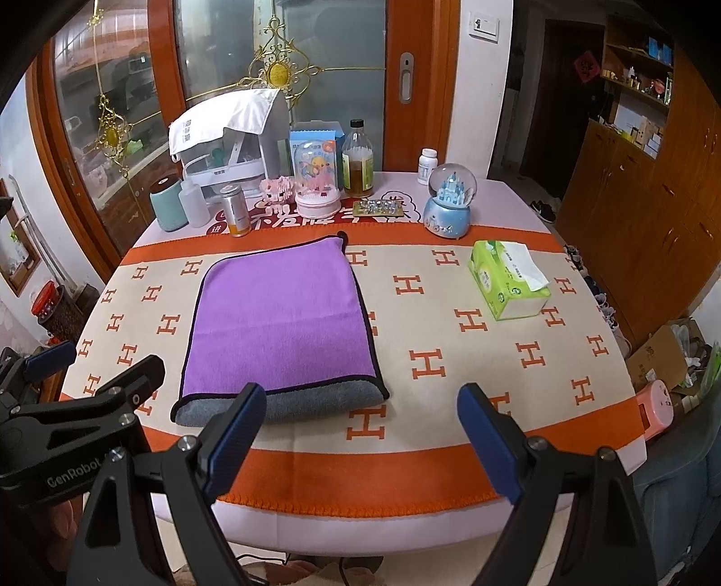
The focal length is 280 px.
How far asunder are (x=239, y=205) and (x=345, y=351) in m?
0.391

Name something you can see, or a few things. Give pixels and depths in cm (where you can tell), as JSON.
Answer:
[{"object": "snow globe", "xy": [451, 203], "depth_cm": 50.4}, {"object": "teal canister", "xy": [168, 203], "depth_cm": 54.4}, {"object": "domed toy", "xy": [318, 180], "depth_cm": 56.4}, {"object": "can", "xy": [237, 210], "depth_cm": 51.9}, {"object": "pill jar", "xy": [427, 167]}, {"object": "covered white appliance", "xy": [225, 135], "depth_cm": 52.9}]

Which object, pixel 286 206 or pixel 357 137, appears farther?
pixel 286 206

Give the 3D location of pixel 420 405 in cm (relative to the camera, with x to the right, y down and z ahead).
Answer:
(7.5, 12.2, 33.6)

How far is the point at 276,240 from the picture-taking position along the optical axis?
0.549 metres

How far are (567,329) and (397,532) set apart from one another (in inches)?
17.04

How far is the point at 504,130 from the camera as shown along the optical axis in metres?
2.447

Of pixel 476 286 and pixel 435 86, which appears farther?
pixel 435 86

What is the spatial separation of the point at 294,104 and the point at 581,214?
2.178m

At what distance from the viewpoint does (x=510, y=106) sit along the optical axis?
7.089 feet

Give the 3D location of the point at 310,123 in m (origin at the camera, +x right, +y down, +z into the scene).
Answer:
(-0.124, -0.451, 0.547)

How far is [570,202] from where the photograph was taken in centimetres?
168.3

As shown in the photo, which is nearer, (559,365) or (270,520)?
(270,520)

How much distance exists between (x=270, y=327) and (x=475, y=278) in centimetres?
36.2

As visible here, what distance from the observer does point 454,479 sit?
27.1 centimetres

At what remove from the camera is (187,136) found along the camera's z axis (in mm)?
489

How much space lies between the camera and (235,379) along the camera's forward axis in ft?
1.148

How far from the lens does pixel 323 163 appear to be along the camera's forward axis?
0.591 m
